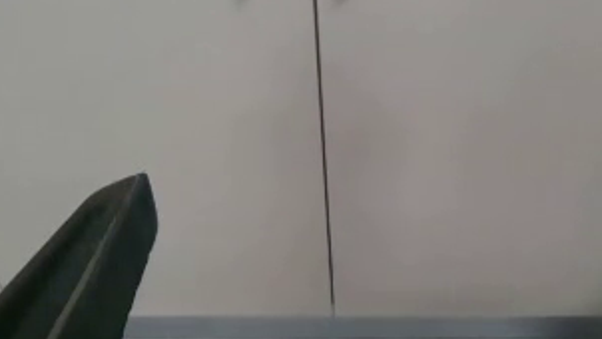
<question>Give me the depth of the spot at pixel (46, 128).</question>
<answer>Roughly 24.4 in from the viewpoint.</answer>
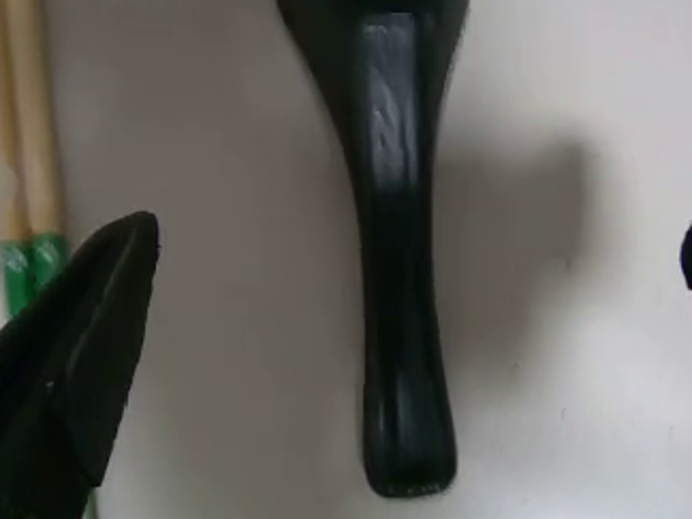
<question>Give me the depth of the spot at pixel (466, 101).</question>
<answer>Roughly 7.0 in from the viewpoint.</answer>
